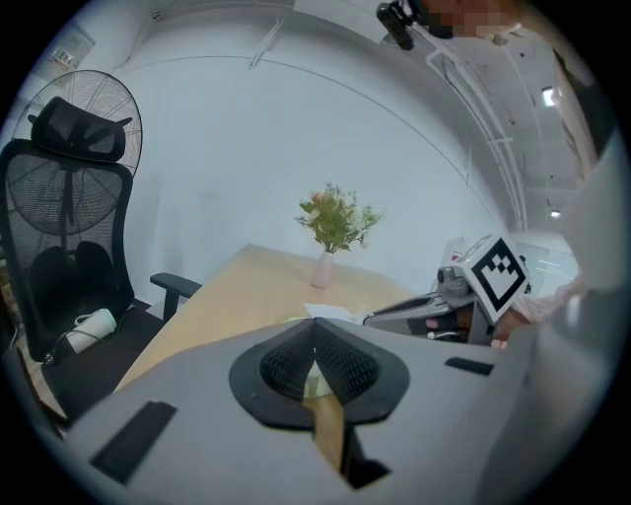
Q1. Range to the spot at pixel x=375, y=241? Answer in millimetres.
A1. 1073 millimetres

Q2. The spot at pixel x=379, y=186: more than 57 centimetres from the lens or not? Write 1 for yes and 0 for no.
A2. 1

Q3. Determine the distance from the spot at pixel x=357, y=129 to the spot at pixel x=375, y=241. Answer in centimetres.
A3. 84.4 centimetres

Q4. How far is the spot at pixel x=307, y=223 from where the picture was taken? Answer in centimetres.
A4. 47.5 centimetres

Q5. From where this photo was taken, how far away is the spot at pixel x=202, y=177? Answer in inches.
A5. 28.1 inches

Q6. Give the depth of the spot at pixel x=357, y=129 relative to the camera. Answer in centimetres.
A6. 88.7 centimetres

